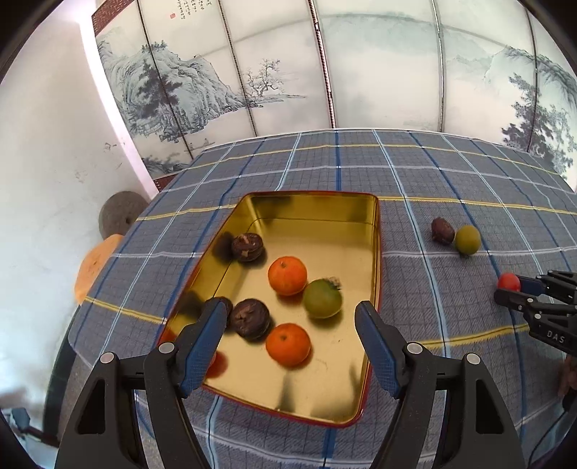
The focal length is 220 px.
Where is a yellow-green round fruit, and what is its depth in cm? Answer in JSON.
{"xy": [321, 297], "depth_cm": 18.8}
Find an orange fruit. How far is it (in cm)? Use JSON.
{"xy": [287, 344], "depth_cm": 16.5}
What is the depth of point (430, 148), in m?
0.414
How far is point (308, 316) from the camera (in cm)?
21.0
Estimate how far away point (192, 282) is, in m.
0.210
